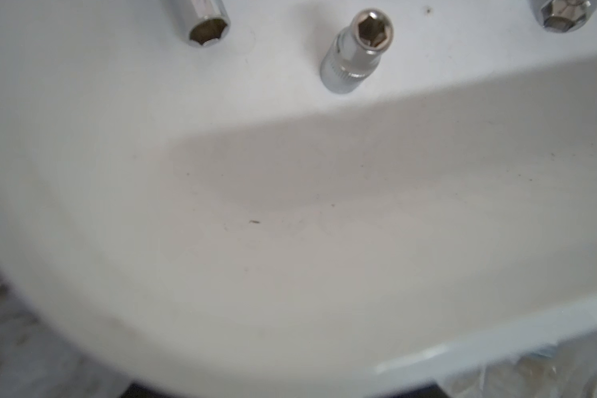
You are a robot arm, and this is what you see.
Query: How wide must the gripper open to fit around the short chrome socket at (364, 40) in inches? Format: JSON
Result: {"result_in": 0.6}
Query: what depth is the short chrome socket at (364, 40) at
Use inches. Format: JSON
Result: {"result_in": 3.1}
